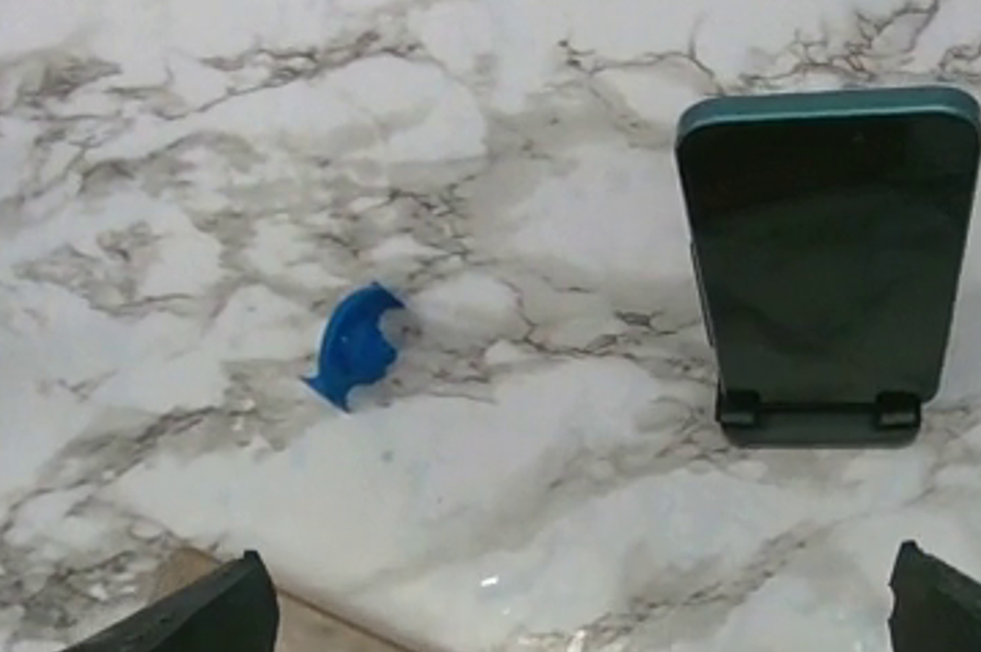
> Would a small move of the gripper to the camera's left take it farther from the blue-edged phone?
yes
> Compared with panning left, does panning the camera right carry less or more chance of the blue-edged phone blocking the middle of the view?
more
